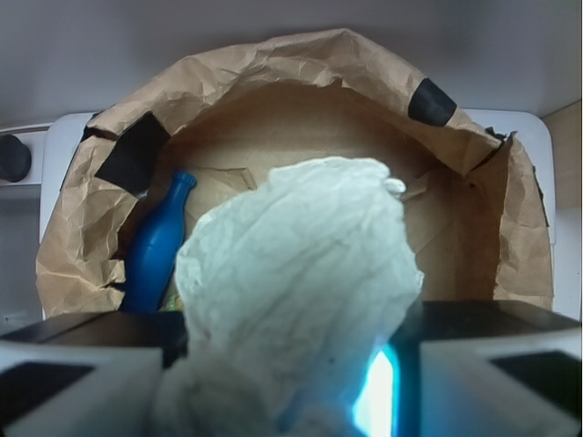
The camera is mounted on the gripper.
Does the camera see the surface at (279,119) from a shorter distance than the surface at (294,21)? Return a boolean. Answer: false
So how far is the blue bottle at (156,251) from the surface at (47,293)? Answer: 7.6 cm
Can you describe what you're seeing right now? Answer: I see a crumpled, whitish sheet of thin material held up close in front of me, above an open container lined with brown paper that has a blue bottle-shaped object inside.
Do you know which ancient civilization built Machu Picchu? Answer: The Inca
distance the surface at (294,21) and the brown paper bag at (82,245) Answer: 15.1 cm
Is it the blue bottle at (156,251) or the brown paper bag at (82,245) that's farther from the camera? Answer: the blue bottle
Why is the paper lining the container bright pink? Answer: The paper lining the container is actually brown, not pink.
